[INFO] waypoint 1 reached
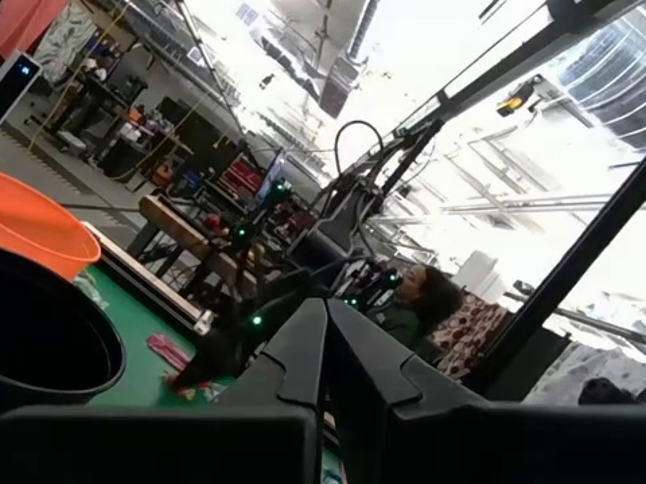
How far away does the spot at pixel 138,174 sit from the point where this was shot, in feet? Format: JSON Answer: {"result_ft": 16.0}
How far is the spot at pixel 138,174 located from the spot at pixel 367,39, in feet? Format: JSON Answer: {"result_ft": 9.4}
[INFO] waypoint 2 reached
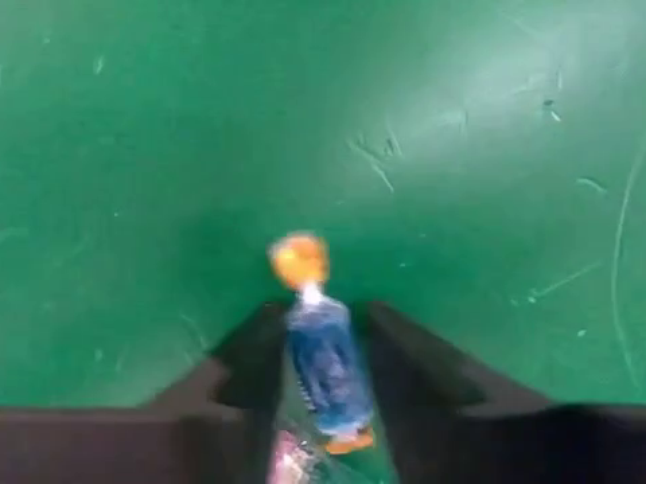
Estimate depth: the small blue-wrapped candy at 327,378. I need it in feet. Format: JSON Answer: {"result_ft": 0.3}
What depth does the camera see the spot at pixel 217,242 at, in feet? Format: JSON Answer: {"result_ft": 0.4}
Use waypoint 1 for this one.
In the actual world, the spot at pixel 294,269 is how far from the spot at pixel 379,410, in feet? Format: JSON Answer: {"result_ft": 1.6}
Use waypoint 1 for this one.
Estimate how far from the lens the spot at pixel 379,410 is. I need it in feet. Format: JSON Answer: {"result_ft": 0.2}
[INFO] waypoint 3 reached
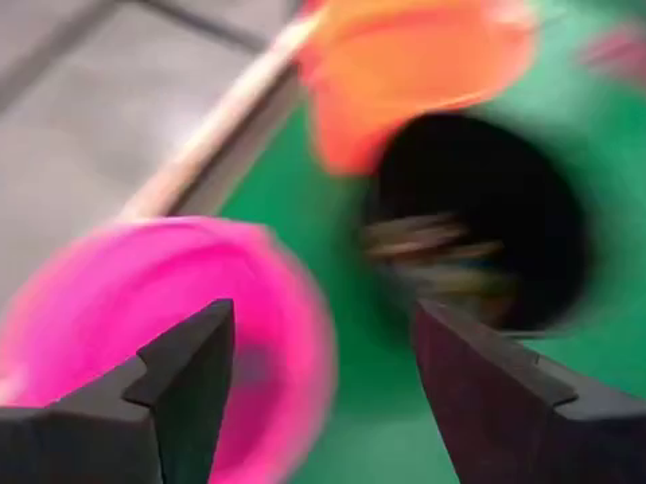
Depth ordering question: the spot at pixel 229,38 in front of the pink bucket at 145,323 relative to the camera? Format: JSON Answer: {"result": false}
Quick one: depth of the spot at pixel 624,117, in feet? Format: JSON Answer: {"result_ft": 1.4}
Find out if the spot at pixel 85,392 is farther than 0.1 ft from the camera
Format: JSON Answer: {"result": true}
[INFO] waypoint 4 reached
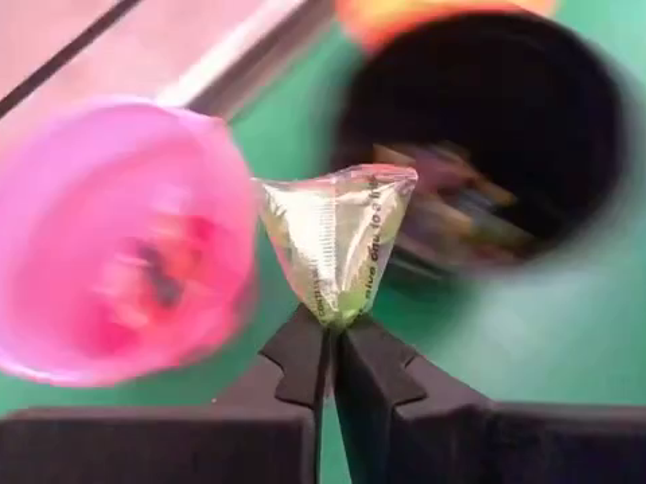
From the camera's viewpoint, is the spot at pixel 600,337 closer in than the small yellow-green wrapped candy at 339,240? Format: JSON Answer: {"result": false}
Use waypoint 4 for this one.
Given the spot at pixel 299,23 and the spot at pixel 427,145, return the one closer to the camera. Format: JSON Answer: {"result": "spot at pixel 427,145"}
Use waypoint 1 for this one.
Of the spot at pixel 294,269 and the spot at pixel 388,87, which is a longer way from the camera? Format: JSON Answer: {"result": "spot at pixel 388,87"}
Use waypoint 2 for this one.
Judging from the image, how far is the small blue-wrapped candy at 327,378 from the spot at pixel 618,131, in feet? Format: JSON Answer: {"result_ft": 0.3}
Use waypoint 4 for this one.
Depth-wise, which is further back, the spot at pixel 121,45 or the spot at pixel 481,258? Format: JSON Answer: {"result": "spot at pixel 121,45"}
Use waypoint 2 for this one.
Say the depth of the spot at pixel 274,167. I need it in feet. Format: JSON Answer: {"result_ft": 0.3}
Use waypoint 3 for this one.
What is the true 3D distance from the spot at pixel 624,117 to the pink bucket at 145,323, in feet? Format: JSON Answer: {"result_ft": 1.5}
